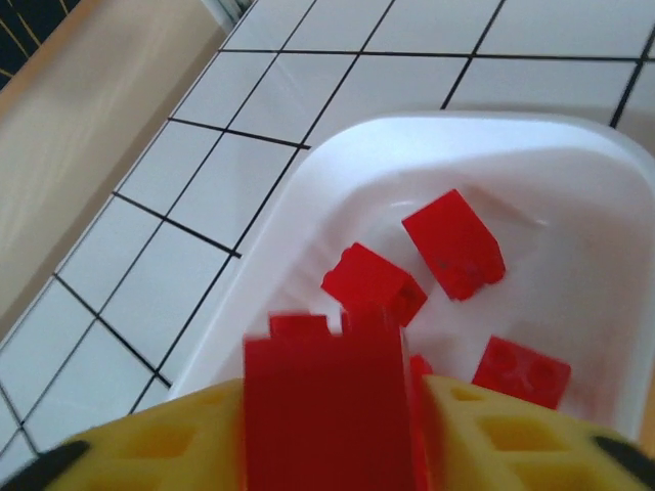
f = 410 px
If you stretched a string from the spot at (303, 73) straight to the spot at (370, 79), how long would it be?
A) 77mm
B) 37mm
A
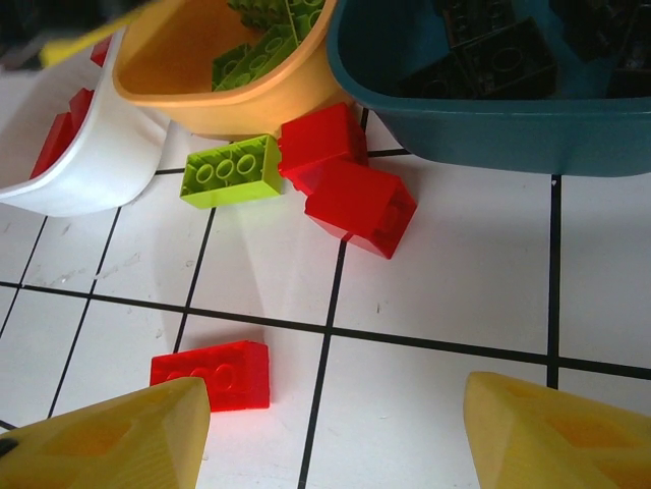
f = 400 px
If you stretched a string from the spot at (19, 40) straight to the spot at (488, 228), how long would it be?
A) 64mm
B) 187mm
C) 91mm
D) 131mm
B
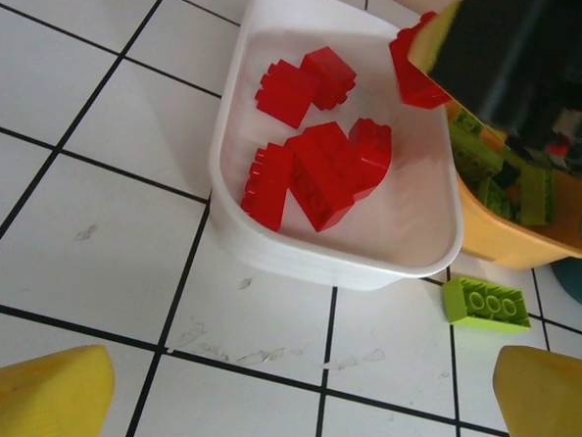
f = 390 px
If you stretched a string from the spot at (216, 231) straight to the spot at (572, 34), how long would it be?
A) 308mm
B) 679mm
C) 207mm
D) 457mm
C
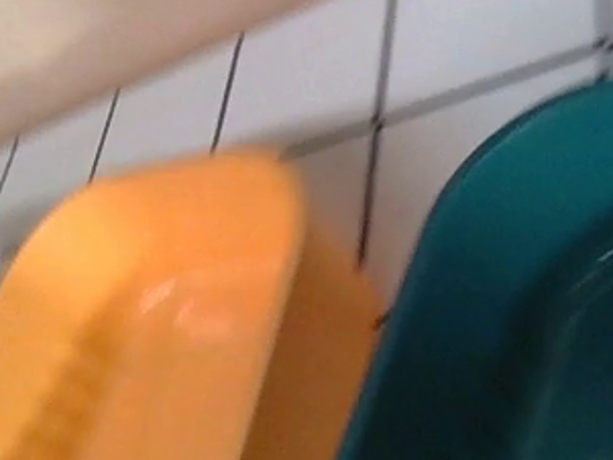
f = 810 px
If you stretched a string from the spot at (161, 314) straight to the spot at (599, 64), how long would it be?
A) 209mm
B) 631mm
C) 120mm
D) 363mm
A
